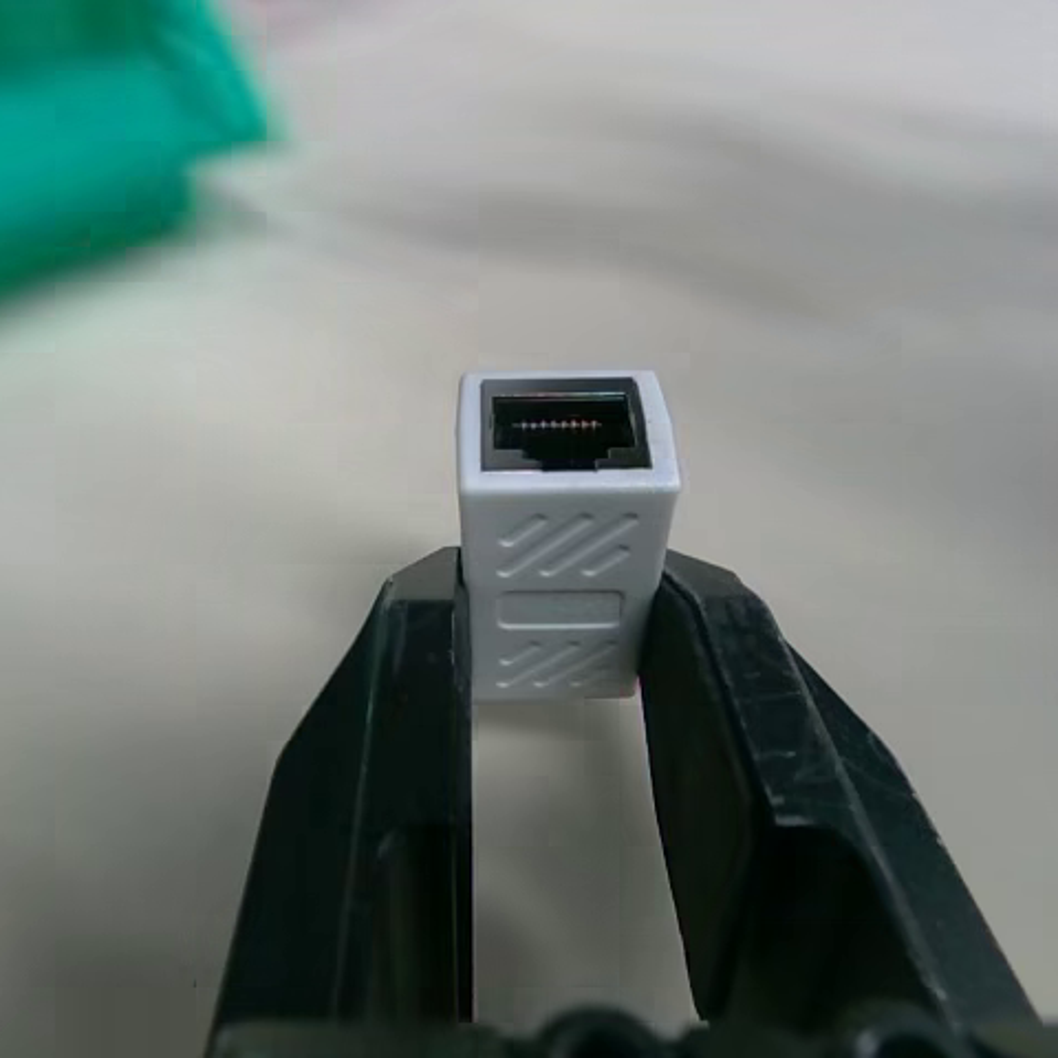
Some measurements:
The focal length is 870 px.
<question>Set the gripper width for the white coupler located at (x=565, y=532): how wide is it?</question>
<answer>Just about 2.0 cm.</answer>
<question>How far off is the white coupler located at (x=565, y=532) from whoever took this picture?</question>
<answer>Estimated at 8.3 cm.</answer>
